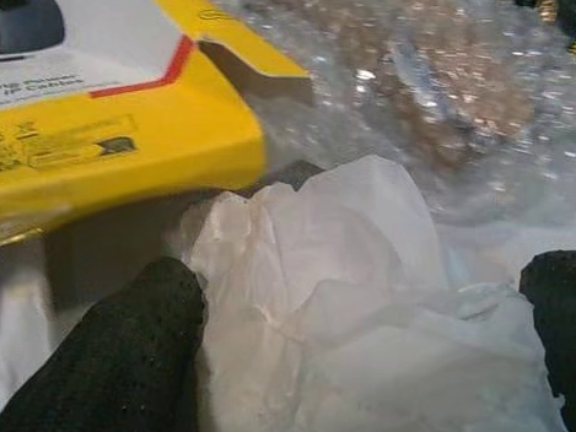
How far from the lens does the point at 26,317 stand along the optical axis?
0.094 meters

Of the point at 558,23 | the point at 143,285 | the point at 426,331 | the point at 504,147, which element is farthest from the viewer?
the point at 558,23

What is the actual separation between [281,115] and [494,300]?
0.072 meters

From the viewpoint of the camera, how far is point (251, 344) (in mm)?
80

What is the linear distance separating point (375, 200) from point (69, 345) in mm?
56

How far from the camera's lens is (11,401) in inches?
2.45

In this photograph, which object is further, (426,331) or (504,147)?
(504,147)

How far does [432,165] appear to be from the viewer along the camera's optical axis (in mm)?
127

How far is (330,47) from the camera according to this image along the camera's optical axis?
13.3 centimetres

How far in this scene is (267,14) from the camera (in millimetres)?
148

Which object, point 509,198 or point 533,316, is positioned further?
point 509,198

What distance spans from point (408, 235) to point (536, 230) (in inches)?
2.47

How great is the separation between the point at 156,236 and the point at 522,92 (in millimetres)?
101

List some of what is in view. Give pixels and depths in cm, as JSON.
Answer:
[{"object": "crumpled white tissue", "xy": [356, 340], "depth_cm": 6.5}]

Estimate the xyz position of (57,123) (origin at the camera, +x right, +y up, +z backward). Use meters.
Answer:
(-0.050, 0.020, -0.112)

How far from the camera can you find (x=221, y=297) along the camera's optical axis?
0.091m

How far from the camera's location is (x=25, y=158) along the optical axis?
100mm

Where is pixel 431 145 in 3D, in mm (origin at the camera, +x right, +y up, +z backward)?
(36, 18, -125)
